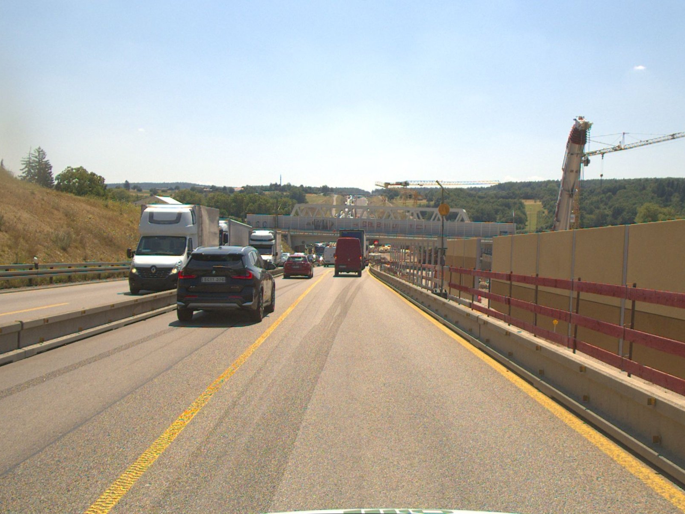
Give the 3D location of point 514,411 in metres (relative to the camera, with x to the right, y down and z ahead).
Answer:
(1.69, 1.45, 6.77)

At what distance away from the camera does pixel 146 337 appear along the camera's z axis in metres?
12.3

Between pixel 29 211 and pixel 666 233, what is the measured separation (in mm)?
41984

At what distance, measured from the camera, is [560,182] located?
1779 inches

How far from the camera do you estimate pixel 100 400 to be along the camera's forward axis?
7167 millimetres

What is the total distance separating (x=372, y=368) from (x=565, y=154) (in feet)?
129

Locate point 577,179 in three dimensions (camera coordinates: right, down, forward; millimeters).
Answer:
(15258, -4773, 44484)

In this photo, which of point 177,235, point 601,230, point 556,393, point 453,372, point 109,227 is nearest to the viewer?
point 556,393

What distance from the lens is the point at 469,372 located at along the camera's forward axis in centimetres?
906

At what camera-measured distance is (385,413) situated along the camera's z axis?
6699mm

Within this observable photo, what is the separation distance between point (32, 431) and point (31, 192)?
52088 millimetres

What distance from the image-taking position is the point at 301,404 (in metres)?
7.03

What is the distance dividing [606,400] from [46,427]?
5.02 metres

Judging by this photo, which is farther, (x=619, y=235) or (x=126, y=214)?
(x=126, y=214)

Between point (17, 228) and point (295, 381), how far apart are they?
38.8m

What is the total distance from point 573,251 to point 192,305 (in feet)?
56.9

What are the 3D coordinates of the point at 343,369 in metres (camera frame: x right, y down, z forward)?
(0.01, 1.42, 9.15)

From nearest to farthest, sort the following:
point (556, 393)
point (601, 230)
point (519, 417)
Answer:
point (519, 417) < point (556, 393) < point (601, 230)

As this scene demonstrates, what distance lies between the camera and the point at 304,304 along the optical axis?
20.9 m

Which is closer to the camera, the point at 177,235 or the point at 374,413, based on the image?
the point at 374,413

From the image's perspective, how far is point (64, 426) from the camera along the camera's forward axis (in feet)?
20.0

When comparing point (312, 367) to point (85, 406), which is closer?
point (85, 406)

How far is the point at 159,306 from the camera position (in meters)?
17.1
